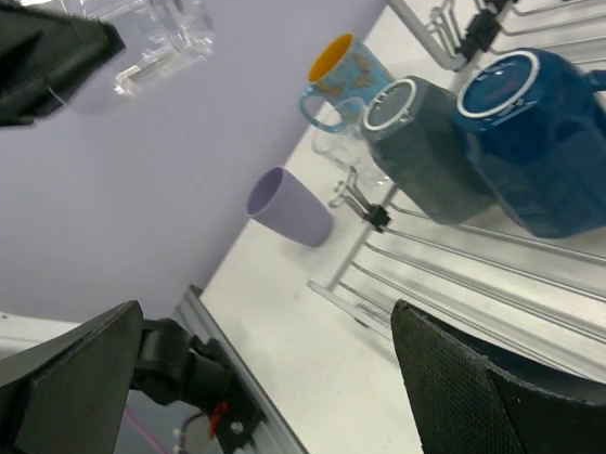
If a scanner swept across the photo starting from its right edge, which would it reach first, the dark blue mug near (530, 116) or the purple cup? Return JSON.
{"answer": "the dark blue mug"}

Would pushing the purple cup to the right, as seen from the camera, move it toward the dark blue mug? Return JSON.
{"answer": "yes"}

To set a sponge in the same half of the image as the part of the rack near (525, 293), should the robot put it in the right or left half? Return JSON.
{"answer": "right"}

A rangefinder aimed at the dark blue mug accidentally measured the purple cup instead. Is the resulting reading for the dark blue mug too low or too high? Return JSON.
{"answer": "too high"}

